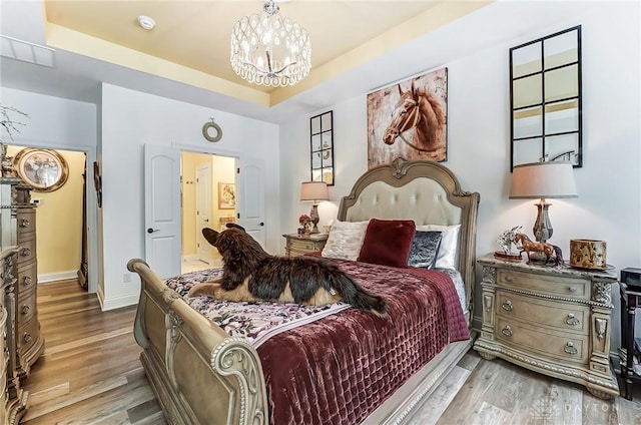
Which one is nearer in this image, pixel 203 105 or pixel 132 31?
pixel 132 31

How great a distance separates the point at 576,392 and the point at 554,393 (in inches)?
6.0

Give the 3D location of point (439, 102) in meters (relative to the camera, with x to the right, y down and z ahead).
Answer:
(1.27, -1.18, 3.09)

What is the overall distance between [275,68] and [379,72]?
146 cm

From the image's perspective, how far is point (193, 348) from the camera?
51.5 inches

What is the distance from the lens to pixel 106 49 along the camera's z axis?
3010mm

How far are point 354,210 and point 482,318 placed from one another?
69.8 inches

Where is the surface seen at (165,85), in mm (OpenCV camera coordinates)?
(-1949, -1596, 3627)

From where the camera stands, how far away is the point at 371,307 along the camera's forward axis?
1458mm

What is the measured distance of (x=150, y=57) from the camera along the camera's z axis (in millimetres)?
3309

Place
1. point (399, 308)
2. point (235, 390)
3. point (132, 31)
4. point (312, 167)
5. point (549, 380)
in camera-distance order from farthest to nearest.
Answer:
point (312, 167), point (132, 31), point (549, 380), point (399, 308), point (235, 390)

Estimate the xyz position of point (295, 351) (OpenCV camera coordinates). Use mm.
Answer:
(-94, 529, 1098)

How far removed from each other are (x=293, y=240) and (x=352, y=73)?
2.23 meters

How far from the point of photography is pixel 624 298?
74.6 inches

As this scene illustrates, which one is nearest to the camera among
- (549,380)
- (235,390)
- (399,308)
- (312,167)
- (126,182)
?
(235,390)

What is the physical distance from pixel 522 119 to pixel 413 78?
1.26 m

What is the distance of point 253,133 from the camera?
4980 mm

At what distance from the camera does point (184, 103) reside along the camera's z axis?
13.8 feet

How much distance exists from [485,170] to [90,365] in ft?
12.5

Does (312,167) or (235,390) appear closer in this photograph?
(235,390)

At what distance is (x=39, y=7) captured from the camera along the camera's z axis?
2178 millimetres

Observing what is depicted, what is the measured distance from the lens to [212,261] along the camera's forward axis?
619 centimetres
